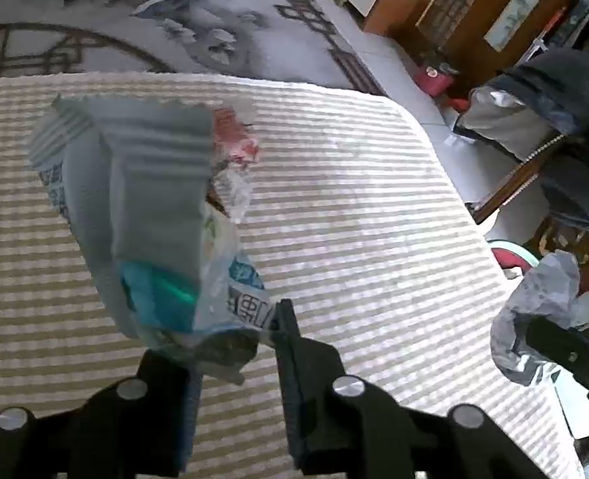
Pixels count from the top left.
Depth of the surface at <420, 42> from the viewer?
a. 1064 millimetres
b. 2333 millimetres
b. 2333 millimetres
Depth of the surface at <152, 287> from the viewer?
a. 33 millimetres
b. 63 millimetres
b. 63 millimetres
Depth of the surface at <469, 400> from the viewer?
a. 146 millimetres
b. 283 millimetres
b. 283 millimetres
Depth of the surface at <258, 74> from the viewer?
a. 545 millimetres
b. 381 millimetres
b. 381 millimetres
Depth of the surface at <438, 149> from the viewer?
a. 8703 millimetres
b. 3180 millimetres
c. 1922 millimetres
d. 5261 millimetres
c. 1922 millimetres
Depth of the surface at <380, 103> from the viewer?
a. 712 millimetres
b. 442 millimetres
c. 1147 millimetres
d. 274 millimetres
b. 442 millimetres
